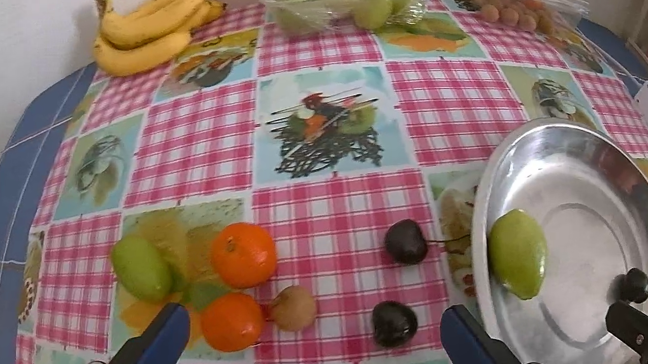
depth to the green fruit near <516, 239>: 14.3 cm
the small brown round fruit near <292, 311> physical width: 2.6 cm
the large orange near <243, 251> width (real): 3.8 cm
true distance the small brown round fruit near <292, 311> to the large orange near <243, 251>: 4.3 cm
